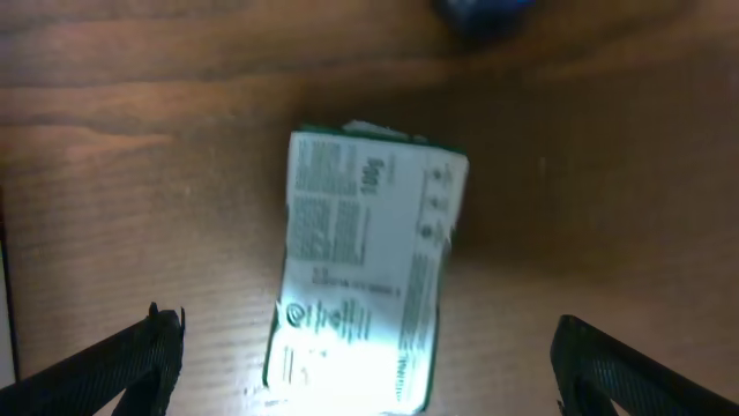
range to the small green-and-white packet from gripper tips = 3 centimetres
